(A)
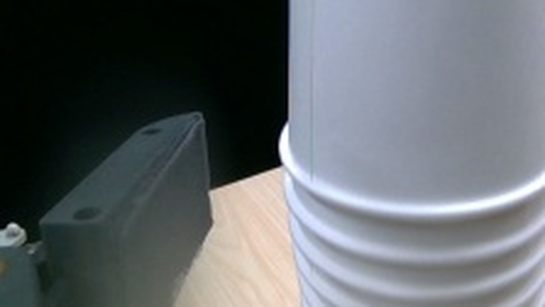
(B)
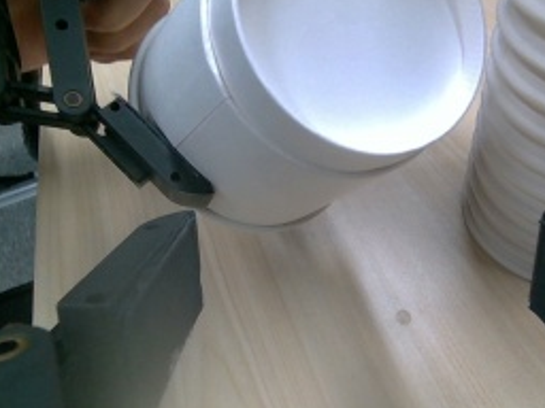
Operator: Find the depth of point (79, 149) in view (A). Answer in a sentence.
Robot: From the lens, point (79, 149) in view (A) is about 126.7cm away.
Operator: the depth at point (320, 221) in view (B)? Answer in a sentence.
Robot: Looking through the camera, point (320, 221) in view (B) is about 22.9cm away.
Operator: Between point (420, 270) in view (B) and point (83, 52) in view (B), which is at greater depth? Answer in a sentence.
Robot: Of point (420, 270) in view (B) and point (83, 52) in view (B), the one sitting further away is point (420, 270) in view (B).
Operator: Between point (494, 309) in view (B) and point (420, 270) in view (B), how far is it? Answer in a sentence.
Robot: The actual distance between point (420, 270) in view (B) and point (494, 309) in view (B) is close to 3.4cm.
